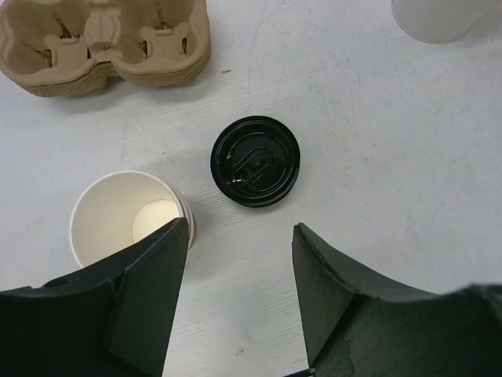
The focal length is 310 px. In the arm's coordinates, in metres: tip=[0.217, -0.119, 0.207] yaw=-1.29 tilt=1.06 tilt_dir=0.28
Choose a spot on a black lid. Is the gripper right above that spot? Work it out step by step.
Black lid: pixel (255, 156)
Where the gripper would land: (248, 238)
Offset right in the image ~ 0.007 m
Offset up in the image ~ 0.082 m
Image right, in the arm's axes = (cos(yaw), sin(yaw)) = (cos(-1.29), sin(-1.29)) = (0.277, -0.961)
Image up, in the arm's axes = (-sin(yaw), cos(yaw)) = (0.961, 0.277)
Move = offset right * image right + offset up * image up = 0.007 * (0.277, -0.961) + 0.082 * (0.961, 0.277) = (0.081, 0.016) m
New position = tip + move = (0.217, -0.119) + (0.081, 0.016) = (0.298, -0.103) m
Distance to move = sqrt(0.081**2 + 0.016**2) = 0.083 m
Lined up (within 0.02 m)? 0.083 >= 0.02, so no
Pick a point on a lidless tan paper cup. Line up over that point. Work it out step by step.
Lidless tan paper cup: pixel (128, 203)
Where the gripper would land: (248, 238)
Offset right in the image ~ -0.110 m
Offset up in the image ~ 0.029 m
Image right, in the arm's axes = (cos(yaw), sin(yaw)) = (cos(-1.29), sin(-1.29)) = (0.277, -0.961)
Image up, in the arm's axes = (-sin(yaw), cos(yaw)) = (0.961, 0.277)
Move = offset right * image right + offset up * image up = -0.110 * (0.277, -0.961) + 0.029 * (0.961, 0.277) = (-0.003, 0.114) m
New position = tip + move = (0.217, -0.119) + (-0.003, 0.114) = (0.214, -0.005) m
Distance to move = sqrt((-0.003)**2 + 0.114**2) = 0.114 m
Already lined up (within 0.02 m)? 0.114 >= 0.02, so no
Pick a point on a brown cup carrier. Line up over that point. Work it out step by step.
Brown cup carrier: pixel (61, 46)
Where the gripper would land: (248, 238)
Offset right in the image ~ -0.214 m
Offset up in the image ~ 0.213 m
Image right, in the arm's axes = (cos(yaw), sin(yaw)) = (cos(-1.29), sin(-1.29)) = (0.277, -0.961)
Image up, in the arm's axes = (-sin(yaw), cos(yaw)) = (0.961, 0.277)
Move = offset right * image right + offset up * image up = -0.214 * (0.277, -0.961) + 0.213 * (0.961, 0.277) = (0.145, 0.265) m
New position = tip + move = (0.217, -0.119) + (0.145, 0.265) = (0.362, 0.146) m
Distance to move = sqrt(0.145**2 + 0.265**2) = 0.302 m
Already lined up (within 0.02 m)? 0.302 >= 0.02, so no
